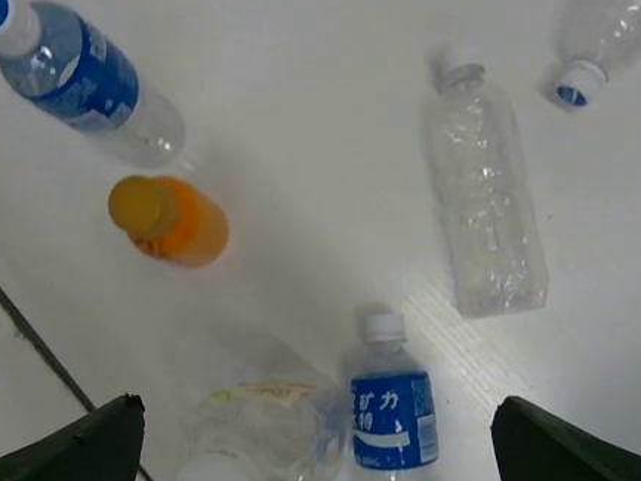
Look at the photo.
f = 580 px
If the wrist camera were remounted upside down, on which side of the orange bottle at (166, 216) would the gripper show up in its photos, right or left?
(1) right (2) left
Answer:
2
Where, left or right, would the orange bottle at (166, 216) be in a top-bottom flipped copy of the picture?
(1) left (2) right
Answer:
1
